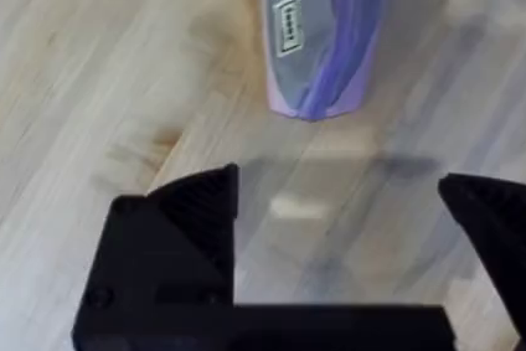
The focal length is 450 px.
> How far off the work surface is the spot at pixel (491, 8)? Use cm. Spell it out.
Zero centimetres.
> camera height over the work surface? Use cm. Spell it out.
Thirty-five centimetres.
